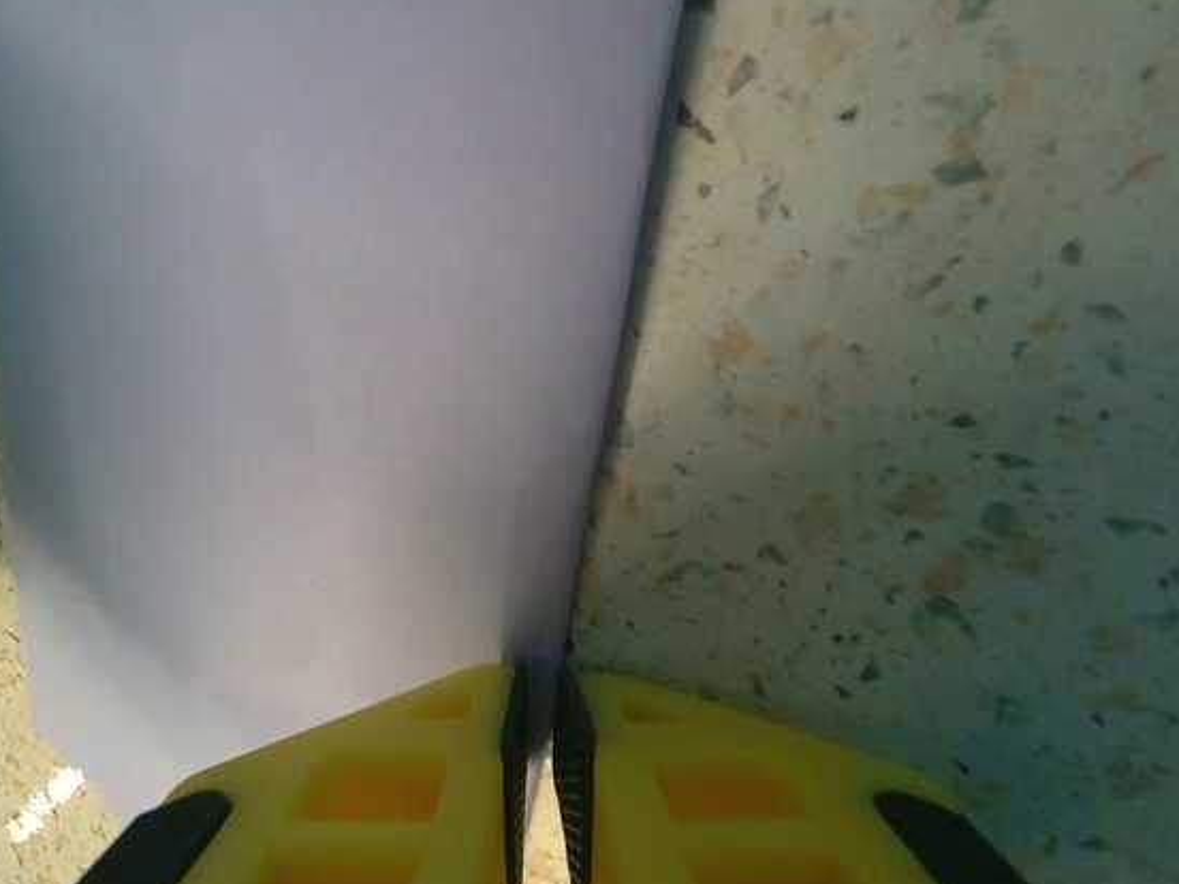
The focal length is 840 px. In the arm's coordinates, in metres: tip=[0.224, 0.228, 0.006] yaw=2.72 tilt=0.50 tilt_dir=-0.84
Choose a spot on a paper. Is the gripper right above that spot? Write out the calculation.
Paper: pixel (321, 124)
Spot straight below the gripper: (547, 705)
Offset right in the image ≈ -0.025 m
Offset up in the image ≈ 0.062 m
Image right, in the arm's axes = (cos(yaw), sin(yaw)) = (cos(2.72), sin(2.72)) = (-0.912, 0.409)
Image up, in the arm's axes = (-sin(yaw), cos(yaw)) = (-0.409, -0.912)
Move = offset right × image right + offset up × image up = -0.025 × (-0.912, 0.409) + 0.062 × (-0.409, -0.912) = (-0.003, -0.067) m
Target = tip + move = (0.224, 0.228) + (-0.003, -0.067) = (0.221, 0.161) m
Length of the move = √((-0.003)² + (-0.067)²) = 0.067 m
Lined up (within 0.02 m)? 0.067 ≥ 0.02, so no
